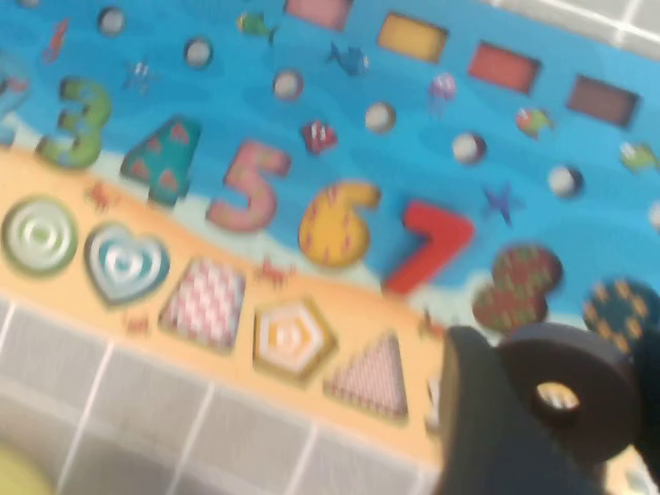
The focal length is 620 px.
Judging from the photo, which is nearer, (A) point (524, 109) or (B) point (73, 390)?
(A) point (524, 109)

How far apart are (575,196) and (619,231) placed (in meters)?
0.022

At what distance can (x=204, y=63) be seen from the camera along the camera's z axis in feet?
0.899

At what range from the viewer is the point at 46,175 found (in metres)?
0.288

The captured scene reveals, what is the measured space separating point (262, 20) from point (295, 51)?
0.065ft

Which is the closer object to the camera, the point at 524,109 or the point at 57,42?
the point at 524,109

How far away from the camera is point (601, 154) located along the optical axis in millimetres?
251

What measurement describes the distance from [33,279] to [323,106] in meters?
0.154

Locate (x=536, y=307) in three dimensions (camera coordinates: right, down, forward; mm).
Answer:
(88, 22, 256)

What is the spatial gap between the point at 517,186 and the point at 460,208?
0.080ft

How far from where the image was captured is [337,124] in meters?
0.266

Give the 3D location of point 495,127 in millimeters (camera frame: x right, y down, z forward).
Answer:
(71, -52, 257)

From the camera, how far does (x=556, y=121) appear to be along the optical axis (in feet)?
0.831

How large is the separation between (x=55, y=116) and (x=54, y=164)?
0.022m

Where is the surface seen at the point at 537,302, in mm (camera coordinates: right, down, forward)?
(88, 20, 256)

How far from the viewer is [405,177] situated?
0.262m

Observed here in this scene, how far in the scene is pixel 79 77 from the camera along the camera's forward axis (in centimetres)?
28.4

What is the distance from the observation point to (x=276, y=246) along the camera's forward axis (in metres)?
0.273

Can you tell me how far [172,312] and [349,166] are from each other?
0.337 feet

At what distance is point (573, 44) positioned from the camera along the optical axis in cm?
25.2
